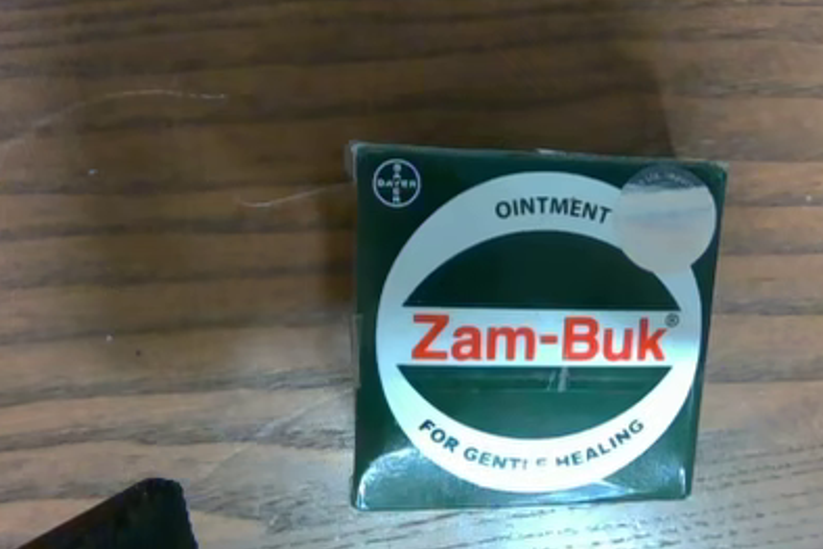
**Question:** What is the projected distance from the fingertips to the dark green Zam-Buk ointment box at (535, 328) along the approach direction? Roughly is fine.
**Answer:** 1 inch

